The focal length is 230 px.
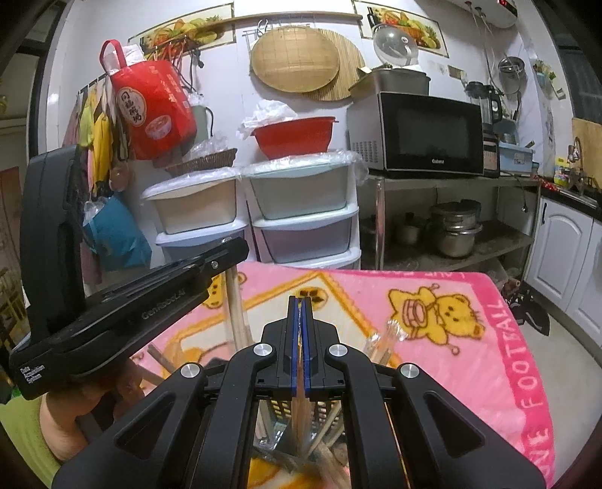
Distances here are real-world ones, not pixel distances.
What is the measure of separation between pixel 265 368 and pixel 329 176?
25.48 inches

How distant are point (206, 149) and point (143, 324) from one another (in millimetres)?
725

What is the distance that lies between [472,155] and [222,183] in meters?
0.849

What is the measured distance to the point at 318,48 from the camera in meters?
0.736

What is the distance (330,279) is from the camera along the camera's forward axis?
58.8 cm

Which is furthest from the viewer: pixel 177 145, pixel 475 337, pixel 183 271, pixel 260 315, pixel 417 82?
pixel 177 145

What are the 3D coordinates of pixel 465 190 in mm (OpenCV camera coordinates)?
(1020, -345, 1108)

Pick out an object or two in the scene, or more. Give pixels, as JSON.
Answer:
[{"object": "slotted utensil basket", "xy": [324, 408]}]

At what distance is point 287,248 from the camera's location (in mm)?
769

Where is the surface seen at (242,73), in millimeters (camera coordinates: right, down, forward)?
(-247, -759, 779)

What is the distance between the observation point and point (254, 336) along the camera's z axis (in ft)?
1.409

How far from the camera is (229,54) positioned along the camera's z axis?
73.0 cm

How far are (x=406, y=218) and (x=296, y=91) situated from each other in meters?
0.752

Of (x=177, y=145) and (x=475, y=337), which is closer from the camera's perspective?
(x=475, y=337)

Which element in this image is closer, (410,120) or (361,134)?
(410,120)

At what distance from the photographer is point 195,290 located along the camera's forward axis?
0.108 meters

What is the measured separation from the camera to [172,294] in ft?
0.301

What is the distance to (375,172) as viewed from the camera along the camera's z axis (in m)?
0.755
